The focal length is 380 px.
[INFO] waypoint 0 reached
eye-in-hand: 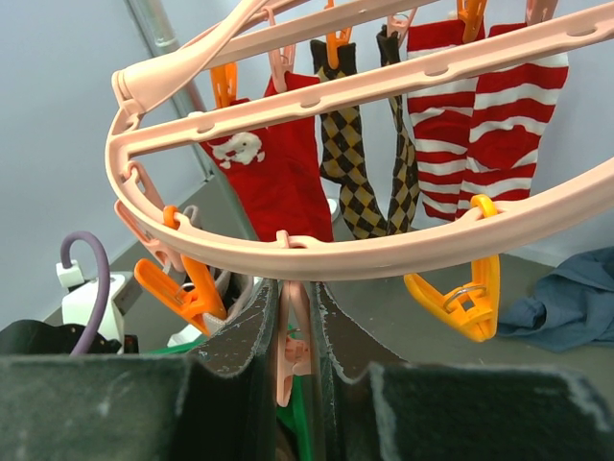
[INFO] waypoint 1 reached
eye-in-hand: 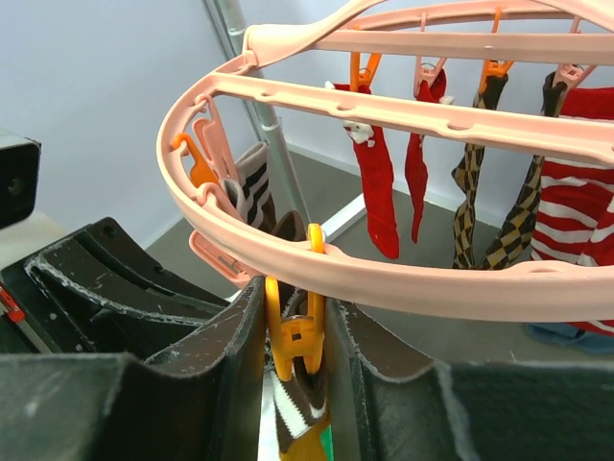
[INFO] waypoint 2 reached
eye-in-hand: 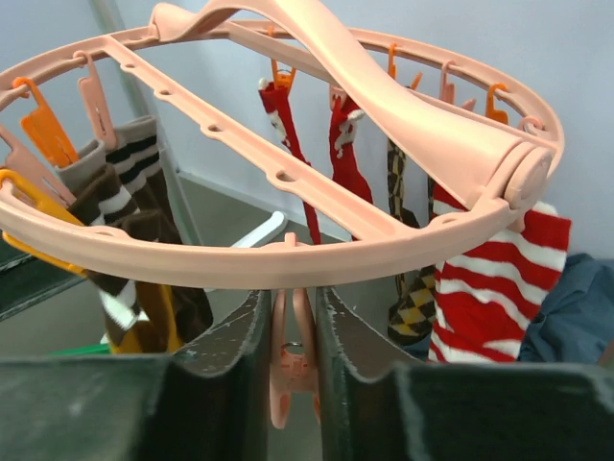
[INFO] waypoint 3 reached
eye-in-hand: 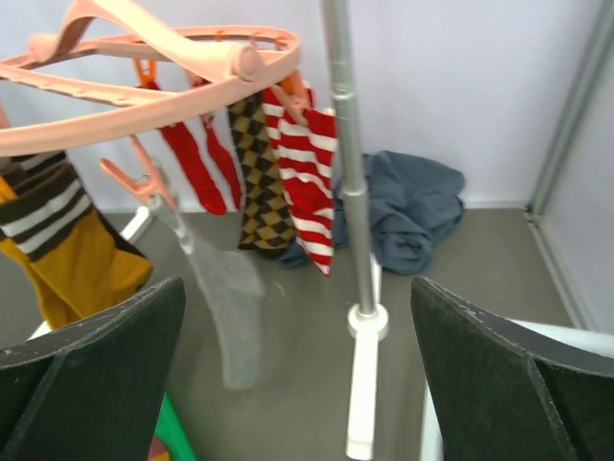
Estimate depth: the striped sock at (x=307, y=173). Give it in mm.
Looks like 412 millimetres.
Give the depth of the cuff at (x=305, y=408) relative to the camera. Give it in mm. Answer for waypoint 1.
I'd estimate 169 millimetres.
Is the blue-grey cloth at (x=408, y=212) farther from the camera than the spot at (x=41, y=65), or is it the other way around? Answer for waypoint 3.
That's the blue-grey cloth at (x=408, y=212).
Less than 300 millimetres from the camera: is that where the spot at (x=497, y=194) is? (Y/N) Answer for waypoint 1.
N.
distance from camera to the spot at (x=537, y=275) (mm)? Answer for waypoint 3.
593 millimetres.
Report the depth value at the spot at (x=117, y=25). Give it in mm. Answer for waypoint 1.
Roughly 657 millimetres from the viewpoint.
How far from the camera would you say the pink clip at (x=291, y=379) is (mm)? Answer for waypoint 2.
The pink clip at (x=291, y=379) sits about 119 millimetres away.
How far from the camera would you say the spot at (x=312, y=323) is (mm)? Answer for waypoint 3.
Around 578 millimetres.
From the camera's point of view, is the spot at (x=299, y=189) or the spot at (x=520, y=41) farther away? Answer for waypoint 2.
The spot at (x=520, y=41) is further.
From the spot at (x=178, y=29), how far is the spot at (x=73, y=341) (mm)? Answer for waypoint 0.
Roughly 643 millimetres in a straight line.
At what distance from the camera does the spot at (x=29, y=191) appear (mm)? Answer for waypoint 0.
Roughly 647 millimetres.
